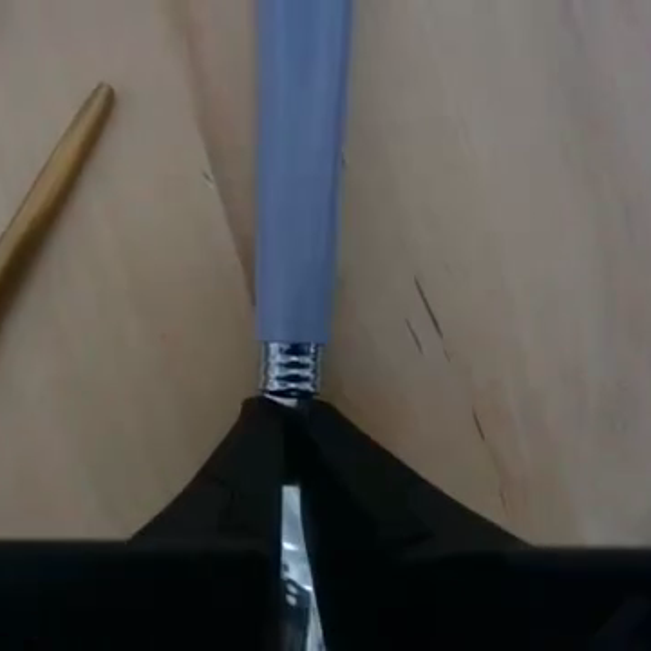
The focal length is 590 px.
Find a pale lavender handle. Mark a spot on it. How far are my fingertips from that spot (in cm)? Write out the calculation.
Where the fingertips would meet: pixel (298, 433), depth ≈ 11.0 cm
Pale lavender handle: pixel (306, 29), depth ≈ 9.4 cm
Forward = object depth − fingertip depth = 9.4 − 11.0 = -1.6 cm
Right of the fingertips ≈ 0.0 cm
Down from the fingertips ≈ -6.8 cm
Straight-line distance = √(forward² + right² + down²) = √((-1.6)² + 0.0² + (-6.8)²) = 7.0 cm
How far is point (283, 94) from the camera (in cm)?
9.5
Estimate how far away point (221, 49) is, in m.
0.097
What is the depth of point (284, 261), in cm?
9.6
